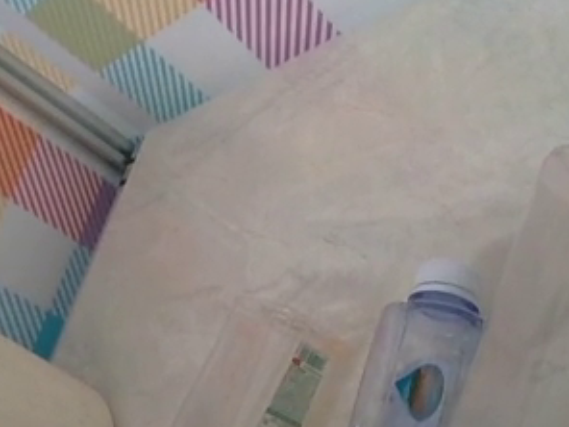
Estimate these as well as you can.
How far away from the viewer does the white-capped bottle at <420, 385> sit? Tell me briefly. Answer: The distance between the lens and the white-capped bottle at <420, 385> is 32.0 cm.
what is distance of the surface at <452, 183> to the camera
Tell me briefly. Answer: The surface at <452, 183> lies at roughly 44.3 cm from the camera.
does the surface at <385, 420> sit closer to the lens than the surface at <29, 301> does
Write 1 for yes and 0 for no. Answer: 1
